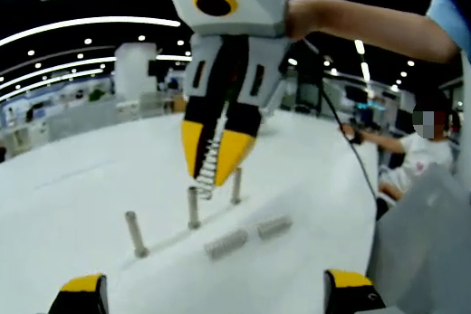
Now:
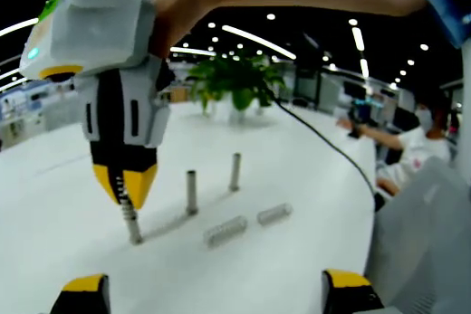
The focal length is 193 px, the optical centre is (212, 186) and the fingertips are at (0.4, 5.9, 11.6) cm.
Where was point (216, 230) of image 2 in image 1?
[218, 243]
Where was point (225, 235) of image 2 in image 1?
[226, 248]
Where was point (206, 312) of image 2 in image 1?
out of view
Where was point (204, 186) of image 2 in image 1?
[205, 201]
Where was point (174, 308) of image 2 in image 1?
out of view
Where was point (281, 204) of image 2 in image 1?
[281, 217]
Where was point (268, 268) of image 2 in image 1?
[268, 280]
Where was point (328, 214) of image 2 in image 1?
[329, 224]
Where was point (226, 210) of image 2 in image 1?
[228, 223]
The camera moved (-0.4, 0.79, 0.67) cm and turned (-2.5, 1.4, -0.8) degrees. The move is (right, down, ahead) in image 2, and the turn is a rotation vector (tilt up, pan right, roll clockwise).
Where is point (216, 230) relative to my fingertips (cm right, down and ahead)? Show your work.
Same point in image 1: (218, 243)
Lens distortion: small
With the camera's turn undone = (218, 243) rotated by (2.5, -1.4, 0.8) degrees = (213, 234)
Disparity in y = 234 - 230 = 4 px, too small to triangulate
Estimated depth ≈ 21.0 cm
Right of the camera = (x - centre x) * depth / focal length = (216 - 212) * 21.0 / 193 = 0.4 cm
Down from the camera = (y - centre y) * depth / focal length = (230 - 186) * 21.0 / 193 = 4.8 cm
Offset = (right, down, depth) - fingertips = (0.4, 4.8, 21.0) - (0.4, 5.9, 11.6) = (0.0, -1.1, 9.4) cm
Between the fingers? no
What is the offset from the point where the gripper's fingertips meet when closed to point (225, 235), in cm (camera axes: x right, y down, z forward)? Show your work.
Same point in image 1: (226, 248)
Lens distortion: small
With the camera's turn undone = (226, 248) rotated by (2.5, -1.4, 0.8) degrees = (220, 239)
Disparity in x = 220 - 225 = -5 px, too small to triangulate
Estimated depth ≈ 21.1 cm
Right of the camera ≈ 1.5 cm
Down from the camera ≈ 5.5 cm
Offset = (right, down, depth) - fingertips = (1.5, 5.5, 21.1) - (0.4, 5.9, 11.6) = (1.1, -0.4, 9.5) cm
Between the fingers? no
